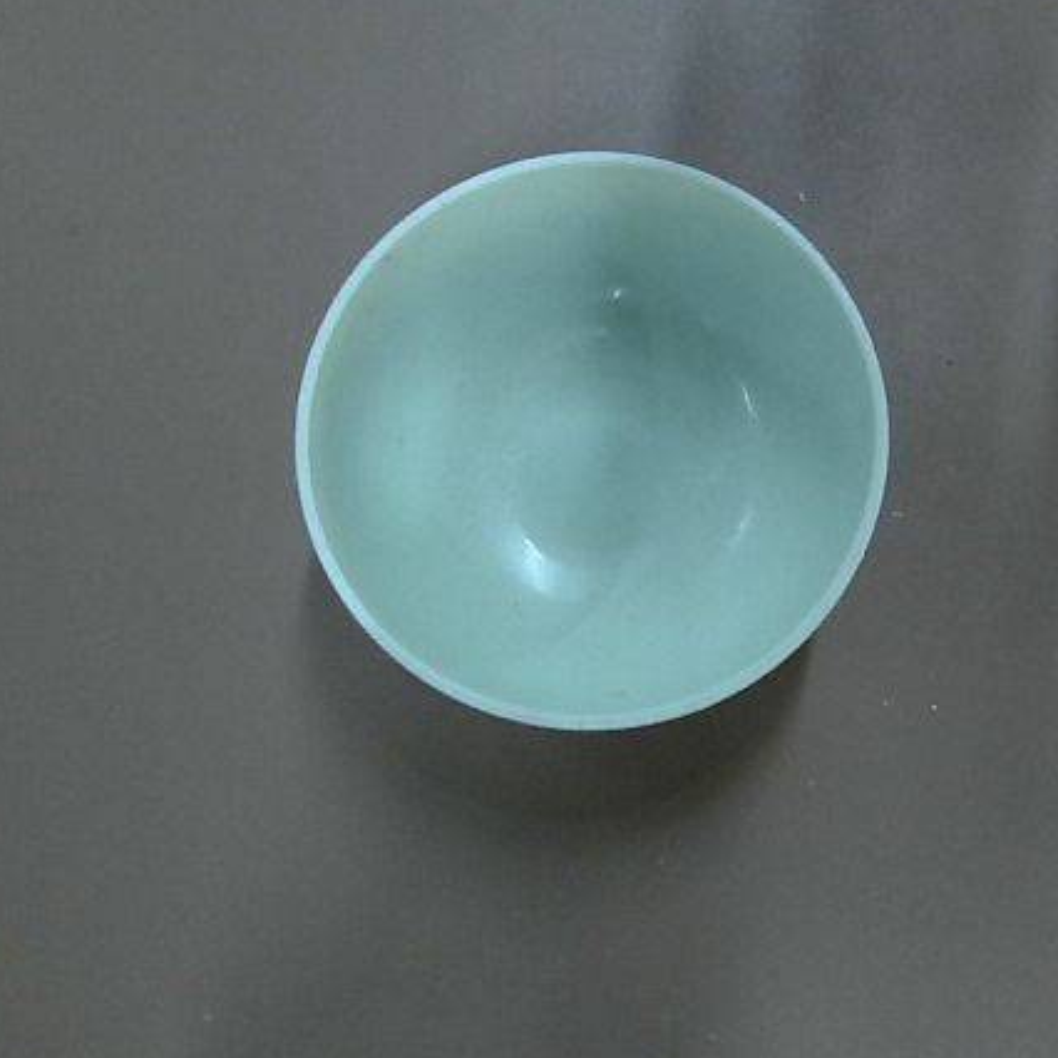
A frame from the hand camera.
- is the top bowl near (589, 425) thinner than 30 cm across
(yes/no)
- yes
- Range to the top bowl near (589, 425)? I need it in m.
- approx. 0.315 m
